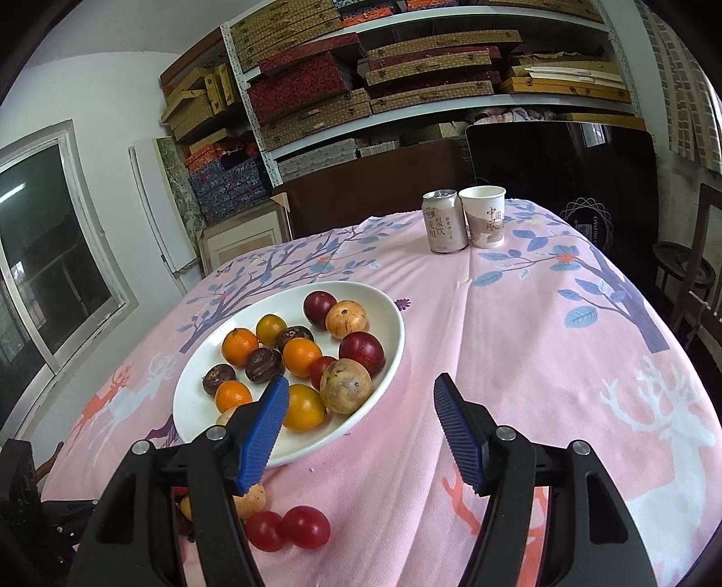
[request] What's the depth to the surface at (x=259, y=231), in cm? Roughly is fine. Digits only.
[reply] 131
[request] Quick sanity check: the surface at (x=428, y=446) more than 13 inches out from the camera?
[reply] No.
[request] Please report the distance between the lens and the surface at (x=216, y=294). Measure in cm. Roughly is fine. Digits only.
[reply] 57
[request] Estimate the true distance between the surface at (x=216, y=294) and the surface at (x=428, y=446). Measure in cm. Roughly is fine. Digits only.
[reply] 56
